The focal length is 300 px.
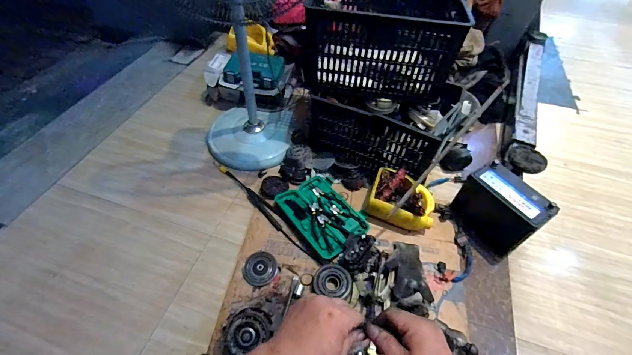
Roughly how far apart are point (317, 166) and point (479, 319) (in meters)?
0.724

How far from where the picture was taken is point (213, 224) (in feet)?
3.410

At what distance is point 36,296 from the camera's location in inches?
34.73

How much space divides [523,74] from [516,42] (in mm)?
210

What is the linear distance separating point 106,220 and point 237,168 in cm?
48.3

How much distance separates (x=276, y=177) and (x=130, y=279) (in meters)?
0.570

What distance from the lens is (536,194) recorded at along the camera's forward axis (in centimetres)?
90.5

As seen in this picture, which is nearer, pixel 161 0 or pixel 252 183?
pixel 252 183

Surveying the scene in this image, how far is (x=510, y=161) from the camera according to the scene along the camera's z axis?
1111 mm

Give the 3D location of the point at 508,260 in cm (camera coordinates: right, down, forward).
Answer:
(63.2, 27.5, 100.2)

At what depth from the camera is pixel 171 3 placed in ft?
5.243

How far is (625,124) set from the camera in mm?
1407

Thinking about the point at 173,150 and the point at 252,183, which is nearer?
the point at 252,183

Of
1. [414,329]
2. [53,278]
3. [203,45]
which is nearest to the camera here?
[414,329]

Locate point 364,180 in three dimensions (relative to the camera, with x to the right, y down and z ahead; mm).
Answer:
(179, 10, 1118)

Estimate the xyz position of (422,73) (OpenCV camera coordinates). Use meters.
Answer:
(0.348, -0.341, 0.981)

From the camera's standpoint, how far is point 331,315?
33.5 centimetres

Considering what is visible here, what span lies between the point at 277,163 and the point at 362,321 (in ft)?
3.005

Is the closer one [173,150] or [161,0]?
[173,150]

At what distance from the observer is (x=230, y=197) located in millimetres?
1113

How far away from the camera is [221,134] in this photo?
50.19 inches

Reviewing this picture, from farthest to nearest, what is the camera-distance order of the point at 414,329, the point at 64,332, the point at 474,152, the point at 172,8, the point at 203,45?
1. the point at 203,45
2. the point at 172,8
3. the point at 474,152
4. the point at 64,332
5. the point at 414,329

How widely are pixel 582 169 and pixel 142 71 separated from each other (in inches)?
85.51
